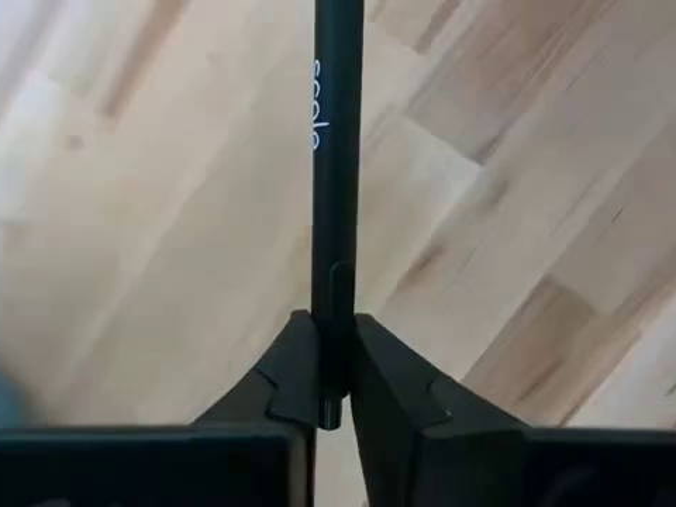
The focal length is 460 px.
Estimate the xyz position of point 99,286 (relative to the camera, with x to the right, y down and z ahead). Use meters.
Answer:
(-0.100, 0.014, 0.182)

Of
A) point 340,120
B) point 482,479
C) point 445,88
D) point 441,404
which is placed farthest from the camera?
point 445,88

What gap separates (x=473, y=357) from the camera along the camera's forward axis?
0.18 meters

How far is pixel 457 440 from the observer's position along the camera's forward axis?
0.05 metres

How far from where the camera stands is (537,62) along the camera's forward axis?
17.4cm

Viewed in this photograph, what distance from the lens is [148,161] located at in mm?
178

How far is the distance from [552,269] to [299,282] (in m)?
0.10

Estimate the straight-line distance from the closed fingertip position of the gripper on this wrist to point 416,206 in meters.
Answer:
0.08

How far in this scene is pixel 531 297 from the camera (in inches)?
7.14

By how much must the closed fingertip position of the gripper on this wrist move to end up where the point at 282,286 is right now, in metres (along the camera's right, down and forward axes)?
(-0.023, -0.007, 0.072)

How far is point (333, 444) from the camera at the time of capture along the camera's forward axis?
18.7cm

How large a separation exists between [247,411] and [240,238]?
12.5 centimetres

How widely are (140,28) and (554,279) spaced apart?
0.618ft

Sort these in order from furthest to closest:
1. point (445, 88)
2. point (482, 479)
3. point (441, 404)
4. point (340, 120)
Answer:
point (445, 88), point (340, 120), point (441, 404), point (482, 479)

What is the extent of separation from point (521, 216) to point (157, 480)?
17.0 cm

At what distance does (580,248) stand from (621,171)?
32 mm

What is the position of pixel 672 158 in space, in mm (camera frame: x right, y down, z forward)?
(122, -35, 177)

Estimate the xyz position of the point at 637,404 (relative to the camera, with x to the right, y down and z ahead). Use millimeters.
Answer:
(115, 58, 184)

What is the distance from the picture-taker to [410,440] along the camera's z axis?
0.203 feet

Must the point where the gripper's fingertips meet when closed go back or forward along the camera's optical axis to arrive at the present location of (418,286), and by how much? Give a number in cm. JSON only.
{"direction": "forward", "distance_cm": 7.1}

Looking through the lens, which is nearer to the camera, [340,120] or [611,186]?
[340,120]

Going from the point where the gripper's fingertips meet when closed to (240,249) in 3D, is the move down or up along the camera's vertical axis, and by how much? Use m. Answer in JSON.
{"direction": "up", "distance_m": 0.021}

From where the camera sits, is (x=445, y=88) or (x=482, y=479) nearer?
(x=482, y=479)

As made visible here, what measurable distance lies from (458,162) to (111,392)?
0.17 meters

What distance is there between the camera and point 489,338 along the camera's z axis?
0.599 ft

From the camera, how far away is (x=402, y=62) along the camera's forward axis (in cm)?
17.4

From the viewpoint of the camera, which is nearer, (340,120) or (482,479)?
(482,479)
